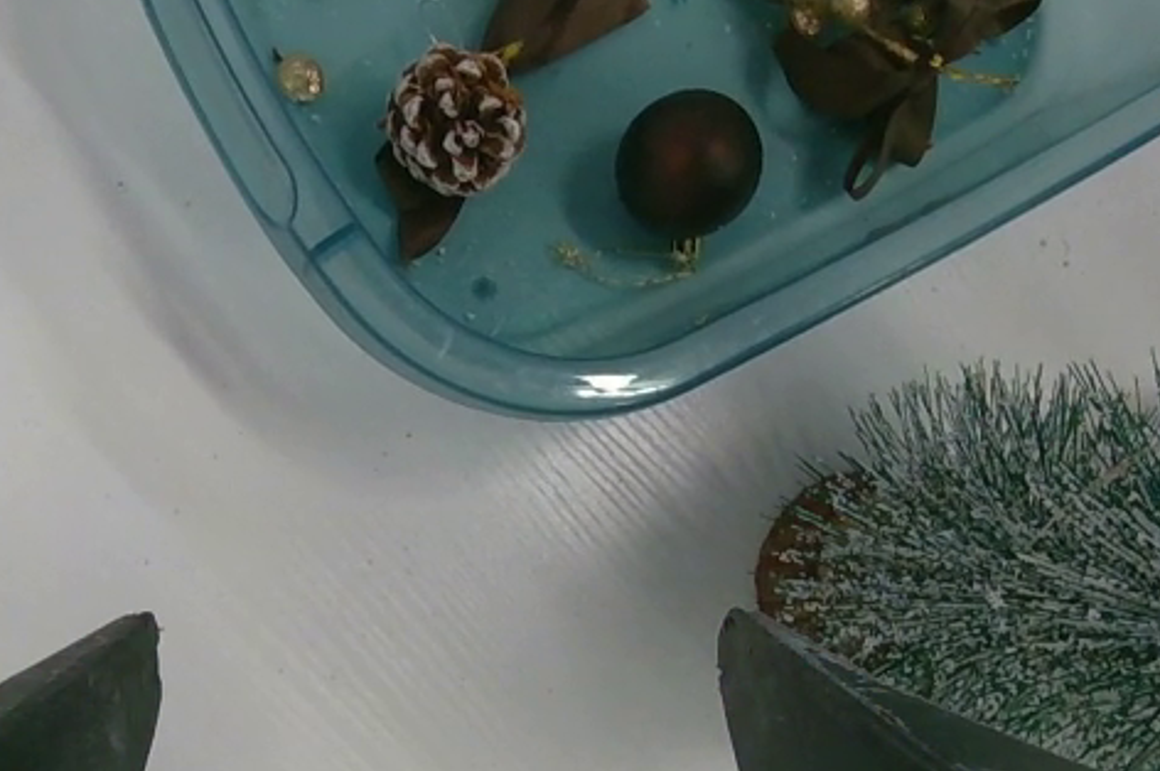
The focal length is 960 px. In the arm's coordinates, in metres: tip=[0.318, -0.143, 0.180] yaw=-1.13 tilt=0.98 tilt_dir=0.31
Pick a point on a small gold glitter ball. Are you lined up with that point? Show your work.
Small gold glitter ball: pixel (301, 79)
Going straight down, the gripper lands at: (351, 618)
Offset right in the picture ≈ -0.018 m
Offset up in the picture ≈ 0.177 m
Picture right, in the arm's axes = (cos(yaw), sin(yaw)) = (cos(-1.13), sin(-1.13)) = (0.427, -0.904)
Picture up, in the arm's axes = (-sin(yaw), cos(yaw)) = (0.904, 0.427)
Move = offset right · picture right + offset up · picture up = -0.018 · (0.427, -0.904) + 0.177 · (0.904, 0.427) = (0.152, 0.092) m
Target = tip + move = (0.318, -0.143) + (0.152, 0.092) = (0.470, -0.051) m
Length of the move = √(0.152² + 0.092²) = 0.178 m
Lined up (within 0.02 m)? 0.178 ≥ 0.02, so no
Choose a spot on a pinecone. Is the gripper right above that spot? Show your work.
Pinecone: pixel (453, 111)
Going straight down, the gripper lands at: (351, 618)
Offset right in the picture ≈ 0.027 m
Offset up in the picture ≈ 0.154 m
Picture right, in the arm's axes = (cos(yaw), sin(yaw)) = (cos(-1.13), sin(-1.13)) = (0.427, -0.904)
Picture up, in the arm's axes = (-sin(yaw), cos(yaw)) = (0.904, 0.427)
Move = offset right · picture right + offset up · picture up = 0.027 · (0.427, -0.904) + 0.154 · (0.904, 0.427) = (0.151, 0.041) m
Target = tip + move = (0.318, -0.143) + (0.151, 0.041) = (0.469, -0.102) m
Length of the move = √(0.151² + 0.041²) = 0.156 m
Lined up (within 0.02 m)? 0.156 ≥ 0.02, so no
